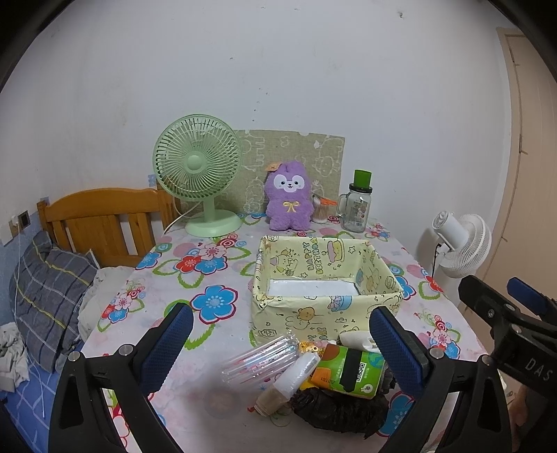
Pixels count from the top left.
Q: From where the camera is, is the purple plush near (288, 201) the more distant one compared to the surface at (377, 342)?
A. No
B. Yes
A: B.
Q: Do you think the small white bottle near (292, 380) or the surface at (363, 225) is closer to the camera?
A. the small white bottle near (292, 380)
B. the surface at (363, 225)
A: A.
Q: Camera distance of the green desk fan near (200, 174)?
A. 44.2 cm
B. 87.5 cm
C. 11.3 cm
D. 22.3 cm
A: A.
Q: Which is farther out, the wooden headboard near (101, 223) or the black fuzzy cloth near (341, 408)?
A. the wooden headboard
B. the black fuzzy cloth
A: A.
Q: Say how far the yellow cartoon-print box near (327, 307) is from the purple plush near (288, 201).
A. 130.7 cm
B. 40.6 cm
C. 22.6 cm
D. 72.8 cm
A: B.
Q: Check the photo: how much farther is the surface at (260, 221) than the yellow cartoon-print box near (327, 307)?
A. 43.5 cm
B. 25.7 cm
A: A.
Q: Estimate the distance that separates the small white bottle near (292, 380) and the toothpick pot near (320, 211).
A. 75.2 cm
B. 53.2 cm
A: B.
